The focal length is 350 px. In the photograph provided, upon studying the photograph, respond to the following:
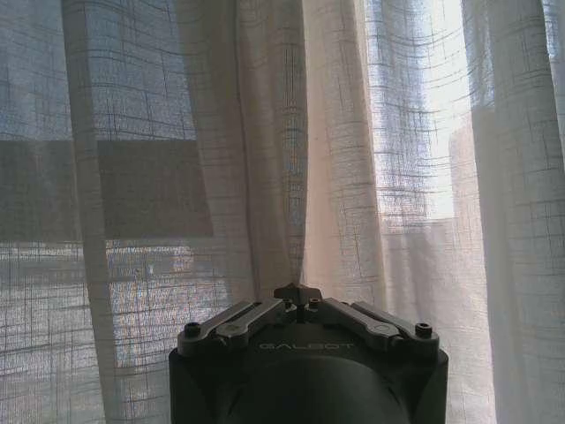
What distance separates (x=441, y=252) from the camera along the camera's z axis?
0.305 metres

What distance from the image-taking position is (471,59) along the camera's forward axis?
0.306m

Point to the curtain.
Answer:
[305, 177]

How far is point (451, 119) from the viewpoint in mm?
312

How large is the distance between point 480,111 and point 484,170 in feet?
0.172

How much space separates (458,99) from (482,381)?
0.247 metres

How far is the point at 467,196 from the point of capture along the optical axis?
0.305m

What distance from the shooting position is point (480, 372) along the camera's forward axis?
289mm

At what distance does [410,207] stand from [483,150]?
0.079 m

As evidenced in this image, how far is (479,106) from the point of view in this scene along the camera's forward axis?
30.1 cm

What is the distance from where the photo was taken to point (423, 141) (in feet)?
1.025

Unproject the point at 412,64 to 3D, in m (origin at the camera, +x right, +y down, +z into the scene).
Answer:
(0.124, -0.139, 0.318)

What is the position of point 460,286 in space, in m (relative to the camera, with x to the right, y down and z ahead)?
(0.158, 0.064, 0.299)

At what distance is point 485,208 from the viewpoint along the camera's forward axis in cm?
29.7

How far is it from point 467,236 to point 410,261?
55 mm
